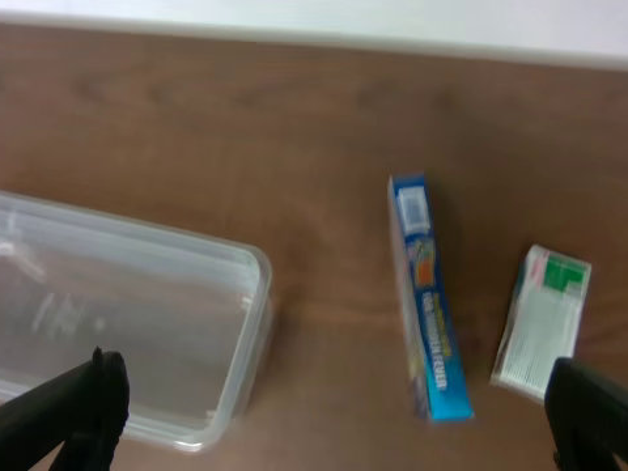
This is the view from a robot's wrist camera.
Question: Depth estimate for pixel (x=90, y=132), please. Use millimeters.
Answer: Approx. 478 mm

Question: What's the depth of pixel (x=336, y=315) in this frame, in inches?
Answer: Approx. 14.9 in

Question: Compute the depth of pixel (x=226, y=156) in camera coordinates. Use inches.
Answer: Approx. 17.9 in

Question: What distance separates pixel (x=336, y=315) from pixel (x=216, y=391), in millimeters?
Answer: Approx. 119 mm

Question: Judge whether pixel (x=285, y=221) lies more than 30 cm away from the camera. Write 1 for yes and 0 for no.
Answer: 1

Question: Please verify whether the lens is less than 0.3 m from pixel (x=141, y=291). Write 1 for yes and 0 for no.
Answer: 0

